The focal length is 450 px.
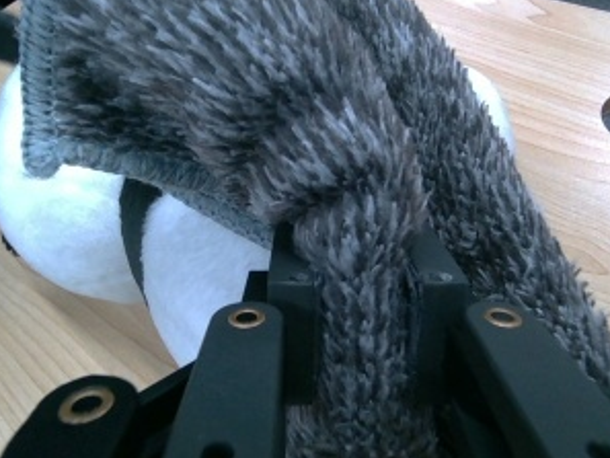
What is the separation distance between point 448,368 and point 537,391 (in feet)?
0.074

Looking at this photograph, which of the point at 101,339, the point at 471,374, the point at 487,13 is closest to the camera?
the point at 471,374

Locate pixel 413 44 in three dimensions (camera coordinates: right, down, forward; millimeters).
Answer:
(23, -39, 93)

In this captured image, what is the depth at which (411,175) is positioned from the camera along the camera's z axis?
8.5 centimetres

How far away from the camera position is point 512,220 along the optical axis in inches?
3.70

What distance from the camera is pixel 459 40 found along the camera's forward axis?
30.7 cm

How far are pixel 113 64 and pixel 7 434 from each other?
21.2cm

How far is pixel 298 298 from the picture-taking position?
7.7 centimetres

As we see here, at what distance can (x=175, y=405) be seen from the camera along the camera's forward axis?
0.224 feet

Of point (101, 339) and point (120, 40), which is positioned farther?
point (101, 339)

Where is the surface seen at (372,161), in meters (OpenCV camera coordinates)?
(0.012, -0.012, 0.082)

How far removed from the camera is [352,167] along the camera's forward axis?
82 millimetres

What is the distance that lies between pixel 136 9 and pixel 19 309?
0.761 feet

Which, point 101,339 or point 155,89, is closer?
point 155,89

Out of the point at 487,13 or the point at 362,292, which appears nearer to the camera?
the point at 362,292

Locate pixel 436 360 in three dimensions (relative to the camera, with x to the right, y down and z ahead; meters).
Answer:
(0.023, 0.023, 0.079)

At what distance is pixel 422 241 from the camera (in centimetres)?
8.7

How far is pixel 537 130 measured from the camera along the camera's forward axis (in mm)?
254

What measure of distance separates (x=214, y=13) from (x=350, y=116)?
0.031 metres

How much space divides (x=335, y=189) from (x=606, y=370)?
6.6 centimetres

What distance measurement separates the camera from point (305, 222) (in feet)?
0.279

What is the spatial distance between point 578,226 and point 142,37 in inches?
8.57

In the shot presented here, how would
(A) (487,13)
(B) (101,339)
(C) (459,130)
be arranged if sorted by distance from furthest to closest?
(A) (487,13), (B) (101,339), (C) (459,130)
